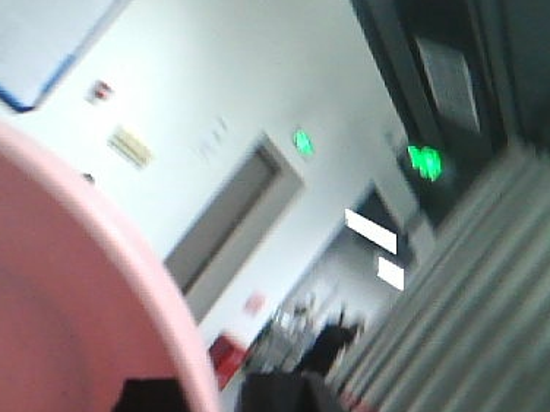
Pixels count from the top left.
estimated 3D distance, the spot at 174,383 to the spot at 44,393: 0.059 m
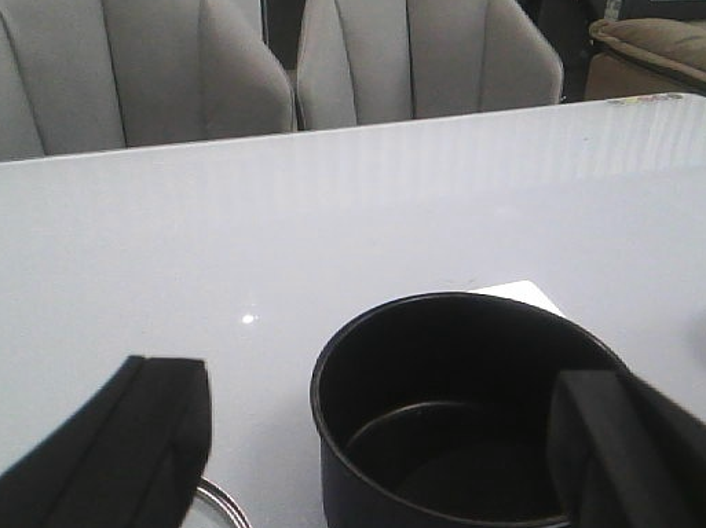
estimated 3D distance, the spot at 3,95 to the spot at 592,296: 0.828 m
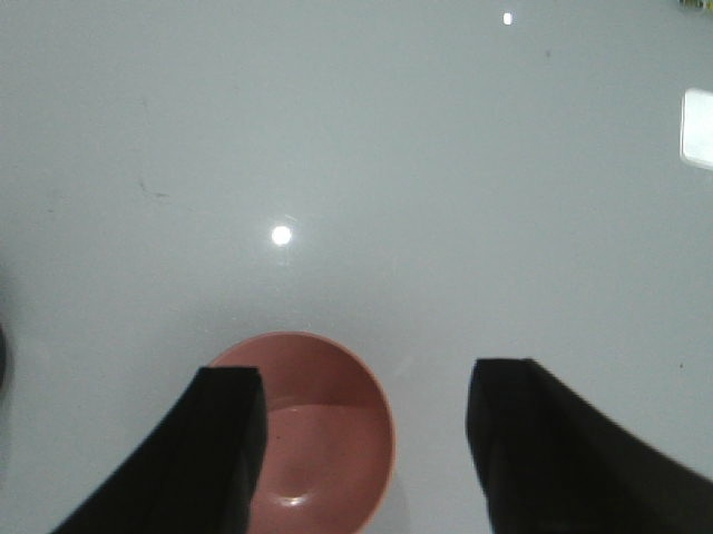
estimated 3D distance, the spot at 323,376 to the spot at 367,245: 0.129 m
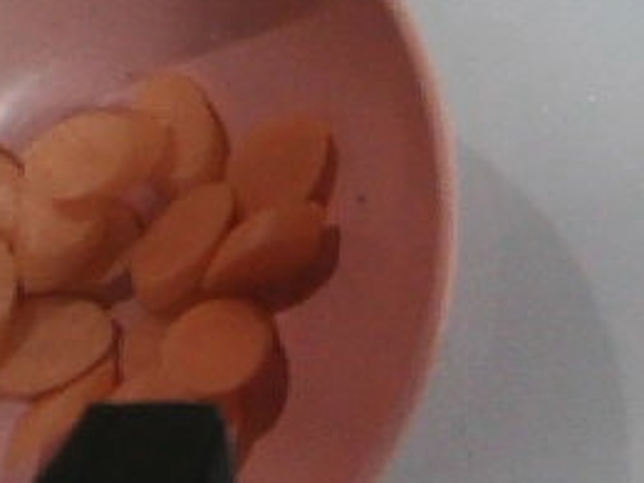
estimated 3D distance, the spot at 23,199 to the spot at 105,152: 0.019 m
